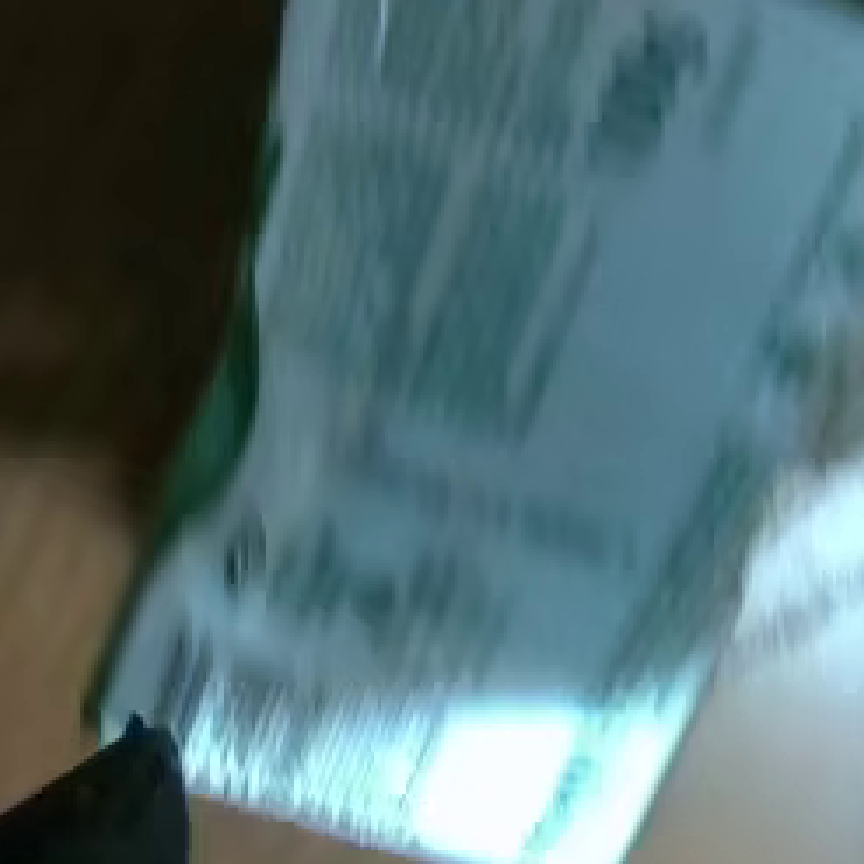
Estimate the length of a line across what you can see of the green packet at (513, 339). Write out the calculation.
Physical size ≈ 4.7 cm
Opposite edges: (252, 260), (817, 432)
Apparent size = √((817 − 252)² + (432 − 260)²) = 591 px
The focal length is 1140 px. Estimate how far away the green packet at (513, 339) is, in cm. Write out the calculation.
Depth = focal length × physical size / apparent size = 1140 × 4.7 / 591 = 9.1 cm
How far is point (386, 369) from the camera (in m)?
0.089
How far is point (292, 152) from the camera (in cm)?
8.7
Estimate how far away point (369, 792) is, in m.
0.104
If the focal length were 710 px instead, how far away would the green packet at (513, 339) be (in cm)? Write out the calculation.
Depth = focal length × physical size / apparent size = 710 × 4.7 / 591 = 5.6 cm
